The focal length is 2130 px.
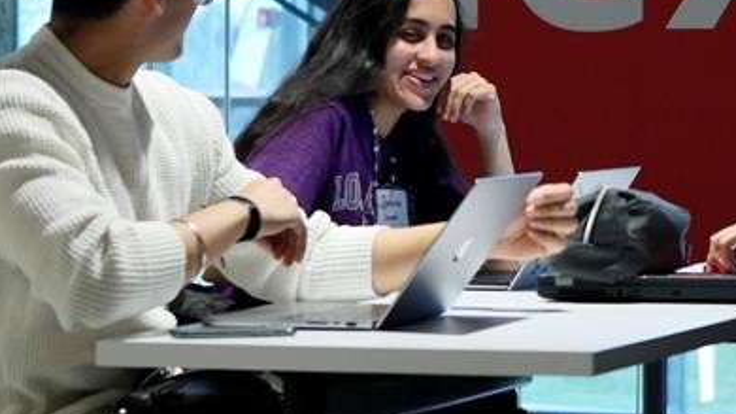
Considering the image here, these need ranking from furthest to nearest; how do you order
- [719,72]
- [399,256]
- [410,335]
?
[719,72] > [399,256] > [410,335]

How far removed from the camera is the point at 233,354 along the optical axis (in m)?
2.20

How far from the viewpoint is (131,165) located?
106 inches

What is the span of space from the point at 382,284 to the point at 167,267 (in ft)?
1.98

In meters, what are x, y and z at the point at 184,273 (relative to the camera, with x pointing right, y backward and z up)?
(-0.21, -2.44, -0.07)

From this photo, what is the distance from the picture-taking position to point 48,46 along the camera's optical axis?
8.47 ft

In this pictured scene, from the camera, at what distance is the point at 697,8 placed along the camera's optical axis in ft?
16.1

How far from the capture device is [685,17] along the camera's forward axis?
4927 mm

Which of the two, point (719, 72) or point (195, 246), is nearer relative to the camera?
point (195, 246)

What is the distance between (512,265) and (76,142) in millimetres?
1055

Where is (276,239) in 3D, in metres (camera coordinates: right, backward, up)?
(-0.11, -2.67, -0.04)

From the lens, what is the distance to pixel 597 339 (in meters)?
2.25

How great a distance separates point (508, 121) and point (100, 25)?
98.7 inches

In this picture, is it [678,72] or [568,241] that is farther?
[678,72]

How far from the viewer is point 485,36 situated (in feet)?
16.5

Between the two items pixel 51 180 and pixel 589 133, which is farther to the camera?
pixel 589 133

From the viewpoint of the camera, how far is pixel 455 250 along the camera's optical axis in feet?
8.12

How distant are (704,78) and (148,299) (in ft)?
9.07

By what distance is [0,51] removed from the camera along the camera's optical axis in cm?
575

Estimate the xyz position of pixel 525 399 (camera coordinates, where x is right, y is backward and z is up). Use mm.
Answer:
(402, -5436, -491)

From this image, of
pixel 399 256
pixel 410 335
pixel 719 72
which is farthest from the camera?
pixel 719 72

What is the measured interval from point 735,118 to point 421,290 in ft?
8.51

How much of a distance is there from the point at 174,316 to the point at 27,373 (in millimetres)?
254
